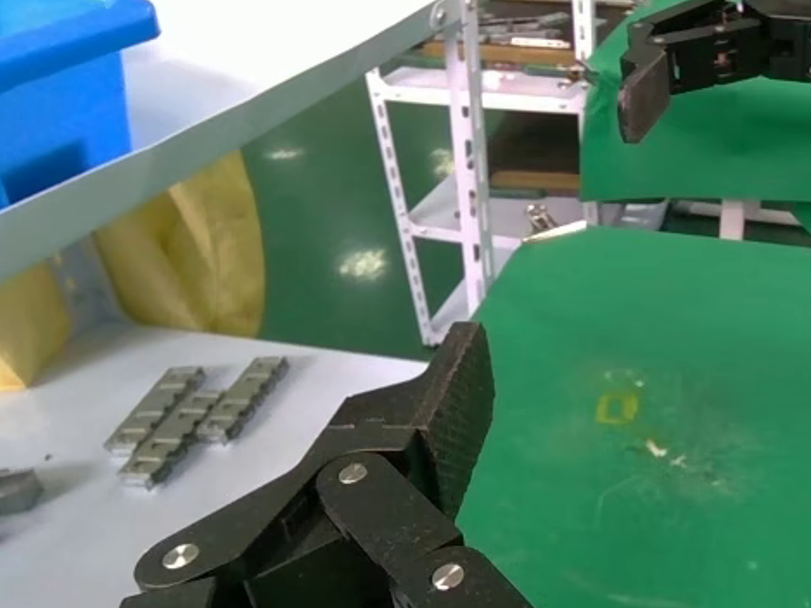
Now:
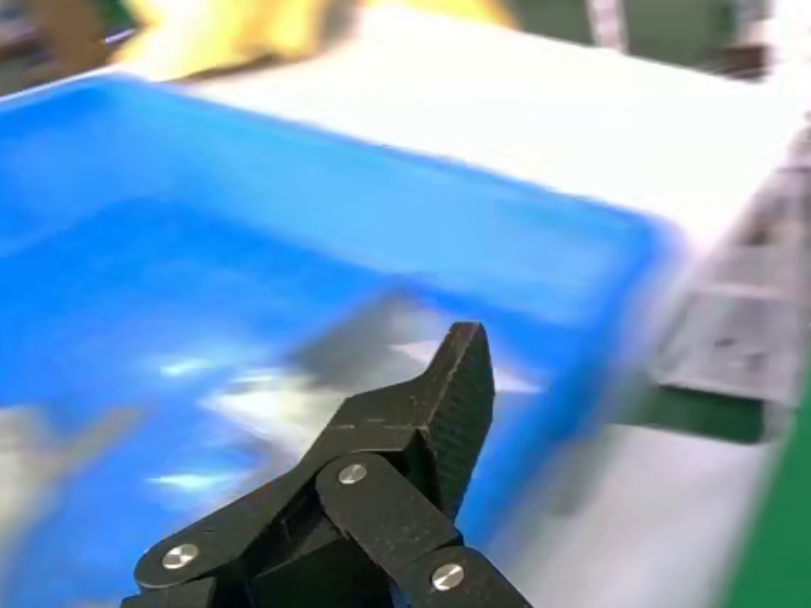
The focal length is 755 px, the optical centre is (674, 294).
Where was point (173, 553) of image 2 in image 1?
on the gripper
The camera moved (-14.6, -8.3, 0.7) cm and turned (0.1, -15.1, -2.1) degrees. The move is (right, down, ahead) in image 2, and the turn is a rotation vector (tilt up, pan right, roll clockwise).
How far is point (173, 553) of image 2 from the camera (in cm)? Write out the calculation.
In image 1: it moves with the camera, so can't triangulate
Estimated depth ≈ 9.3 cm
